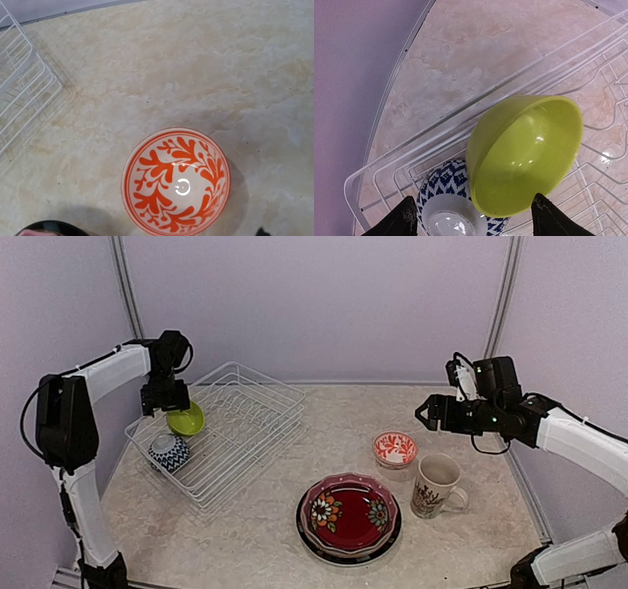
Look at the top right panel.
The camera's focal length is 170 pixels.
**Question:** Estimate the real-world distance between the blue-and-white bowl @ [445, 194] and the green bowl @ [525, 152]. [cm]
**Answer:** 8.5

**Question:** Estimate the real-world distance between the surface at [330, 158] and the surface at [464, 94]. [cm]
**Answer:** 23.7

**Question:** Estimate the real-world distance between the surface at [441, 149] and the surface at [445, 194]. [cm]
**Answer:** 8.5

